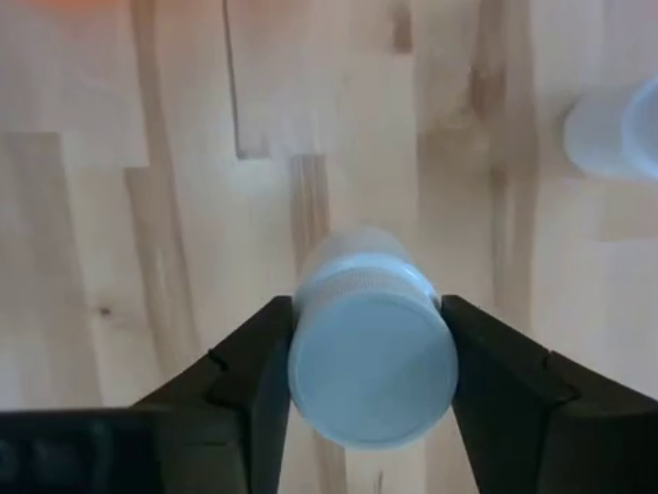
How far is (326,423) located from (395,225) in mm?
145

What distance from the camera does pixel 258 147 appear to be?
0.714 feet

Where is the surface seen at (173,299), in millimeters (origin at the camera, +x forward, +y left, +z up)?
(232, 81, -27)

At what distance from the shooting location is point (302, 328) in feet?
0.287

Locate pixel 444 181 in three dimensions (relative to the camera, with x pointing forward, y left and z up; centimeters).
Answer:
(21.8, -5.7, 3.2)

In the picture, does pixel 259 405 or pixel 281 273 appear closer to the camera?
pixel 259 405

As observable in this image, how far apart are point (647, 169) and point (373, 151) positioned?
4.40 inches

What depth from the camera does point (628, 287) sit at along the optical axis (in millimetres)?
223

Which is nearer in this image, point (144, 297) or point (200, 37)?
point (200, 37)

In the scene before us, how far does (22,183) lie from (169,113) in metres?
0.084

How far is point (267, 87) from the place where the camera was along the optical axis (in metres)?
0.213

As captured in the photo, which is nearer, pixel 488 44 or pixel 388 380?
pixel 388 380

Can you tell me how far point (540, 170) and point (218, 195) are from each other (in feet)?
0.519

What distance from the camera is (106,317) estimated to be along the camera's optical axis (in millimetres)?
235

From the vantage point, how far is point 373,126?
0.214m

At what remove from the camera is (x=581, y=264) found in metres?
0.222

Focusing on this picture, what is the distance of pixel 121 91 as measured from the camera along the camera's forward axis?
0.705 feet

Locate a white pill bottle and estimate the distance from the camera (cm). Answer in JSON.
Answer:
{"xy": [370, 349], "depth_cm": 8.7}
